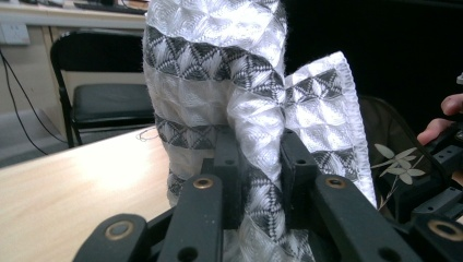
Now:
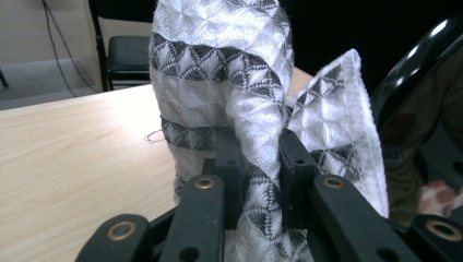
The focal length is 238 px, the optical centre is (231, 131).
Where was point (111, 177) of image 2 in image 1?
[69, 242]
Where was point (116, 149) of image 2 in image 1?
[75, 210]
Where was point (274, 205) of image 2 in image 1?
moved
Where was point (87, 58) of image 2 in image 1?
[51, 108]
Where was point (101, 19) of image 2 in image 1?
[63, 72]
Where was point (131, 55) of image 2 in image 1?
[97, 102]
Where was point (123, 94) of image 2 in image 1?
[84, 151]
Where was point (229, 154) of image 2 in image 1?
on the gripper
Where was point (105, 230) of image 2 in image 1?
on the gripper
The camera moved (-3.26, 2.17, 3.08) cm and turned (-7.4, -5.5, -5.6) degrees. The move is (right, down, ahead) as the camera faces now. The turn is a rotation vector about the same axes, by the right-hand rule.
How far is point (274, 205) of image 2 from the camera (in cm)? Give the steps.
Match in image 1: it moved, so can't triangulate
Depth by eye ≈ 8.0 cm
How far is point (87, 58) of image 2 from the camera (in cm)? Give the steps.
Match in image 1: (51, 108)
Lens distortion: small
Without the rotation = (51, 108) rotated by (7.4, 5.5, 5.6) degrees = (85, 63)
Parallax in y = 63 - 58 = 5 px, too small to triangulate
Depth by eye ≈ 127.2 cm
